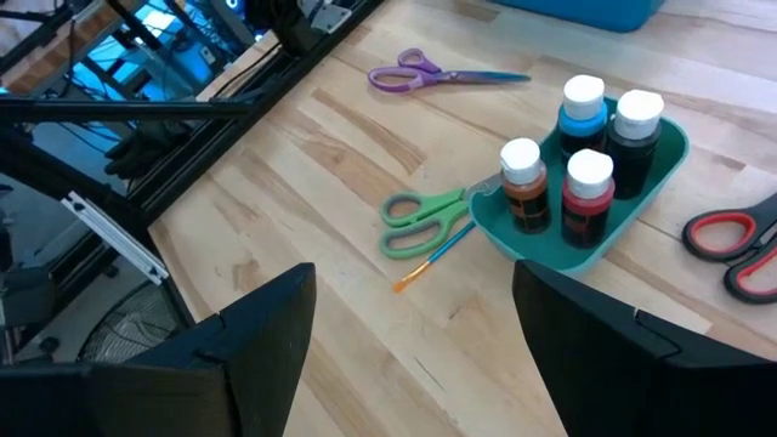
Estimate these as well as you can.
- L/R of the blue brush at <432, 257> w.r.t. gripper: right
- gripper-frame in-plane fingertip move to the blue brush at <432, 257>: right: 3.2 cm / down: 11.5 cm
